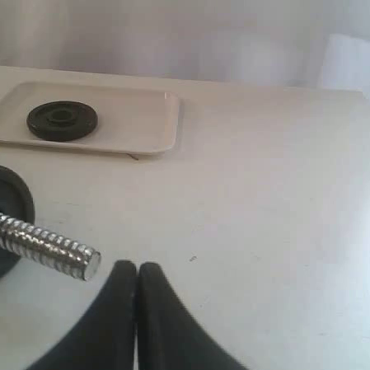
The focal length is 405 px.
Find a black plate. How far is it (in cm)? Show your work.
Position in the image: (62, 121)
Edges: (26, 121), (97, 121)
Size in pixels = 97 - 26 = 71 px
Actual size ≈ 9.1 cm
Distance from the camera = focal length × actual size / size in pixels = 405 × 9.1 / 71 = 51.9 cm
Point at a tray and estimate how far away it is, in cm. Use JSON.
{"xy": [159, 123], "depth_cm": 55.3}
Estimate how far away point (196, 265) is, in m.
0.337
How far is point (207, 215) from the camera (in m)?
0.391
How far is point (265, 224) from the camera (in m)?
0.380
